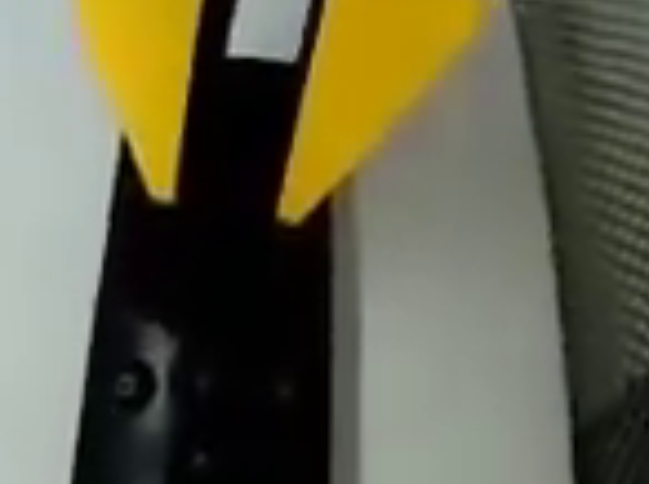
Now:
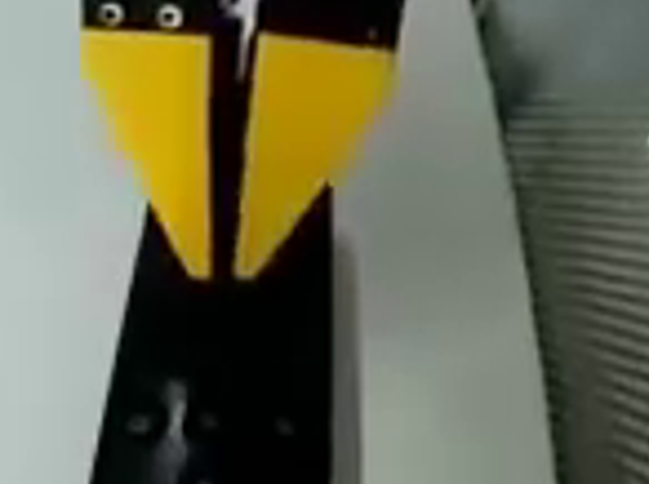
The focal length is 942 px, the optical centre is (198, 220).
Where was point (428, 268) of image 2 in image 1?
[433, 173]
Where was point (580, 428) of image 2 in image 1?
[589, 345]
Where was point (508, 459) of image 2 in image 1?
[517, 400]
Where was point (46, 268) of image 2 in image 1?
[18, 187]
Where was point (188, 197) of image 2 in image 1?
[169, 117]
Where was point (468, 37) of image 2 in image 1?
out of view
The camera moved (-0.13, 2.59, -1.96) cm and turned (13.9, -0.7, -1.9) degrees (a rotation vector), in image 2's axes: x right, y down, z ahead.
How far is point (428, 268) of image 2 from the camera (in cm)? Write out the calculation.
In image 1: (433, 173)
Lens distortion: small
Without the rotation = (433, 173) rotated by (-13.9, 0.7, 1.9) degrees = (447, 412)
Shift in y = 412 − 268 = 144 px
Pixels from centre = 412 − 220 = 192 px
Depth = (focal length × move down − pixels from centre × move ahead) ÷ shift = (942 × 2.59 − 192 × (-1.96)) ÷ 144 = (2439.78 − (-376.32)) ÷ 144 = 2816.1 ÷ 144 = 19.6 cm
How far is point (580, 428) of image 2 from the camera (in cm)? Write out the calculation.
In image 1: (589, 345)
Lens distortion: too large to triangulate
Estimated depth ≈ 18.6 cm
